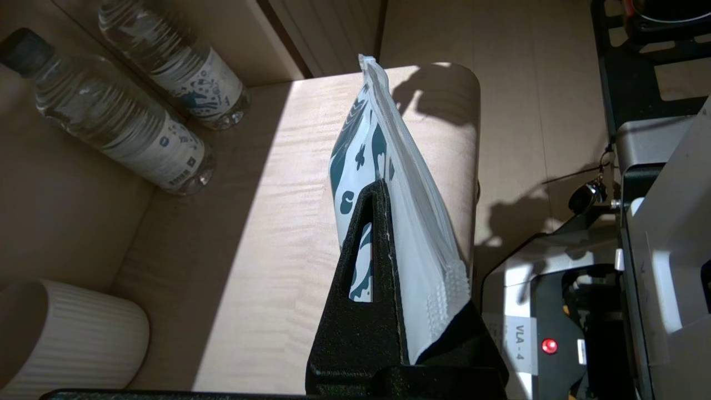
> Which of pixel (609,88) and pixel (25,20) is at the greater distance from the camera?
Pixel (609,88)
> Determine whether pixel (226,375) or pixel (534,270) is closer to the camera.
Pixel (226,375)
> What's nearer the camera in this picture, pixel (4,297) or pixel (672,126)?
Pixel (4,297)
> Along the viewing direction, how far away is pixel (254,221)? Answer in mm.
364 mm
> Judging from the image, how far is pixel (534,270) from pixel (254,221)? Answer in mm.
614 mm
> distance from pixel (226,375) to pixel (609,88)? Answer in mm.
492 mm
